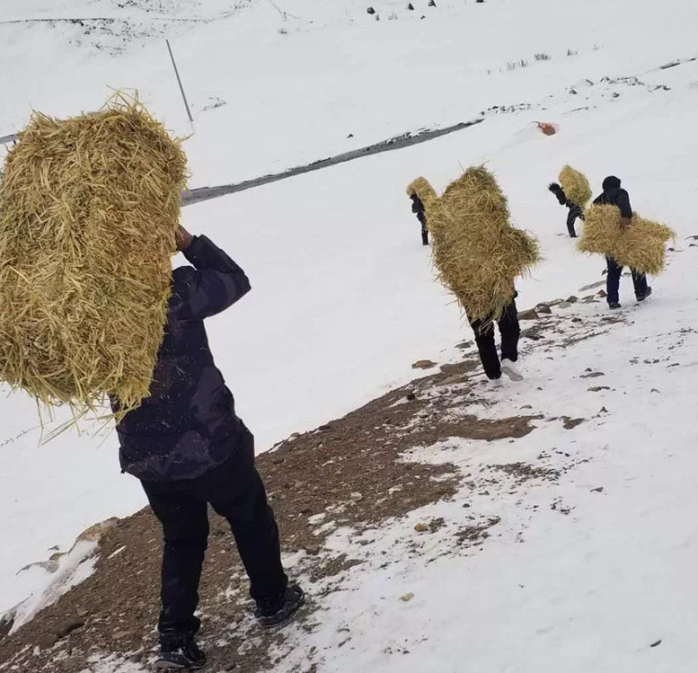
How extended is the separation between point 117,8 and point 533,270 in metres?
47.5

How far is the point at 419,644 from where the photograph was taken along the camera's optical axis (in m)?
3.57

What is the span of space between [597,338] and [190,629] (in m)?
6.12

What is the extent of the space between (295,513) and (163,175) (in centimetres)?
284

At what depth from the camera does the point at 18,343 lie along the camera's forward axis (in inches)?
128

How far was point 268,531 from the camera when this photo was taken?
3.96 meters

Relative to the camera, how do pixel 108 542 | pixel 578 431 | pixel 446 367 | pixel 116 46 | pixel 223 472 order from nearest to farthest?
pixel 223 472
pixel 578 431
pixel 108 542
pixel 446 367
pixel 116 46

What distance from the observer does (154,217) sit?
3.78 metres

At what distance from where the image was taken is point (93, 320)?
11.1ft

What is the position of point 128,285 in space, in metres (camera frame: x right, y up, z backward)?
(-1.05, 0.25, -3.55)

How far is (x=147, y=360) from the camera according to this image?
3.50 meters

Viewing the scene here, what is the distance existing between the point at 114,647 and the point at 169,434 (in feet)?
5.23

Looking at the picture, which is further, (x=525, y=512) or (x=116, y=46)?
(x=116, y=46)

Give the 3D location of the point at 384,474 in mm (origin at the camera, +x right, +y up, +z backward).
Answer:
(278, -1097, -5862)

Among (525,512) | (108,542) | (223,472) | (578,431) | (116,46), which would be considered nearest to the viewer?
(223,472)

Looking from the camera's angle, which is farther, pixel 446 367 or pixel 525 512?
pixel 446 367

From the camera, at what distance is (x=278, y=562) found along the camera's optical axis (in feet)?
13.2

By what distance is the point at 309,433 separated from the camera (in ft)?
26.8

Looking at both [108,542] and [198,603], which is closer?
[198,603]

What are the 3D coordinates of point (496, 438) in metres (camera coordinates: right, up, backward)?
(1.20, -0.83, -6.01)

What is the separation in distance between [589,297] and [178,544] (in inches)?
336

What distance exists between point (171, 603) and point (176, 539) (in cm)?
33

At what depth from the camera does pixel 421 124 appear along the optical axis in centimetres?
3069
